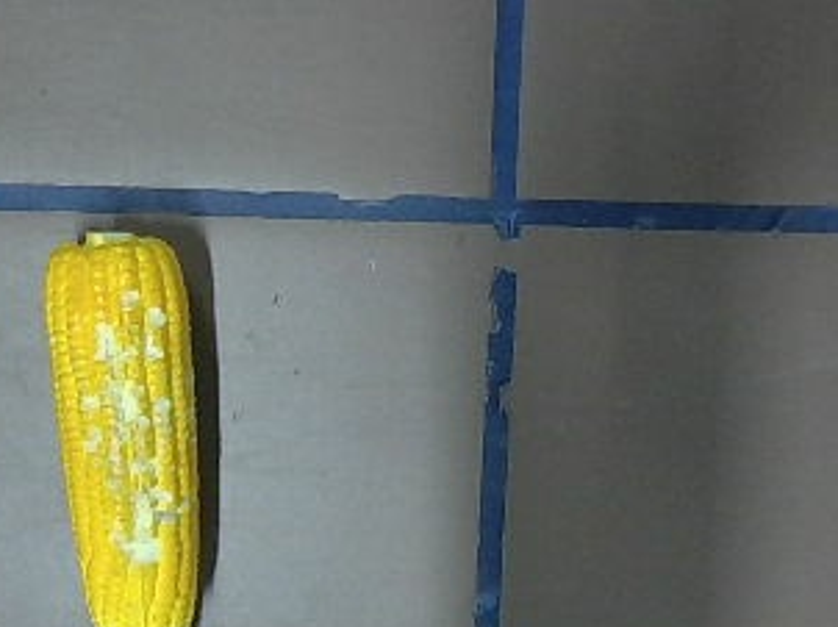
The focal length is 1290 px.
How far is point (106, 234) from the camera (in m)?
0.462
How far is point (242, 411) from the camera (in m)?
0.500
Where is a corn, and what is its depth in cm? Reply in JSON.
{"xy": [134, 461], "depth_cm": 45.6}
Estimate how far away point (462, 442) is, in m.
0.501
